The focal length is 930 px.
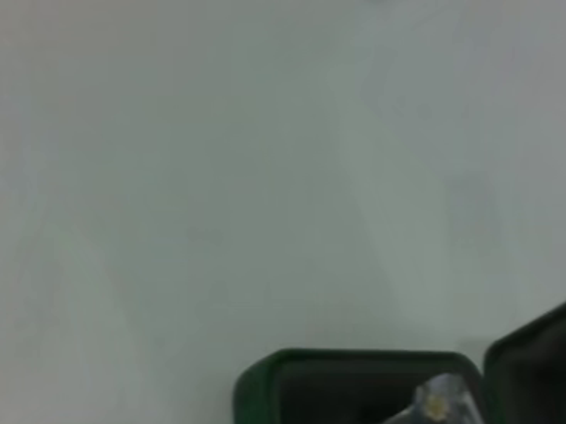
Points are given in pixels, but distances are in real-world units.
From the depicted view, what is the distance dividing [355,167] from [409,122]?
32 millimetres

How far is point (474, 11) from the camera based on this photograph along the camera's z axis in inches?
13.64

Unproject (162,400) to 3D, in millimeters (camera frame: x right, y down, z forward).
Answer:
(-29, 45, 221)

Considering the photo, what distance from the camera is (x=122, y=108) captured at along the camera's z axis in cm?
24.8

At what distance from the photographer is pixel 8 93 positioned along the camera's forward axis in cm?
23.1

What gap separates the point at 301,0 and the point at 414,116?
5.2cm

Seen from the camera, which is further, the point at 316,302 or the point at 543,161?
the point at 543,161

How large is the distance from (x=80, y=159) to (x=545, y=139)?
0.178 meters

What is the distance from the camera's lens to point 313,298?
10.03 inches

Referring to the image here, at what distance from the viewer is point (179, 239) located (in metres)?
0.242

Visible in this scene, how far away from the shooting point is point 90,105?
243 millimetres

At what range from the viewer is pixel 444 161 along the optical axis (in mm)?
307

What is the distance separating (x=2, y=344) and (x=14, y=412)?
0.61 inches

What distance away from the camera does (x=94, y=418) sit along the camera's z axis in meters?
0.210

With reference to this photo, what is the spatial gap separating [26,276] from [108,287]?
0.020 meters

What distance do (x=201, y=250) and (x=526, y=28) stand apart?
0.180 m

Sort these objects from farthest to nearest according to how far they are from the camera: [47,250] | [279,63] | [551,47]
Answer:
[551,47]
[279,63]
[47,250]

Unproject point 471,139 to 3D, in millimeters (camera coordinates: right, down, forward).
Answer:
(63, -24, 318)

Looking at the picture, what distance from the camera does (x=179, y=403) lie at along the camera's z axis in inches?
8.78

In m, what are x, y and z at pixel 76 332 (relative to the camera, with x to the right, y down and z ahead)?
(-0.048, 0.028, 0.216)

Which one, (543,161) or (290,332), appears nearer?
(290,332)

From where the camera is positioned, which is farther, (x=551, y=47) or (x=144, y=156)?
(x=551, y=47)

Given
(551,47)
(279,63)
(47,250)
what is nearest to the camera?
(47,250)
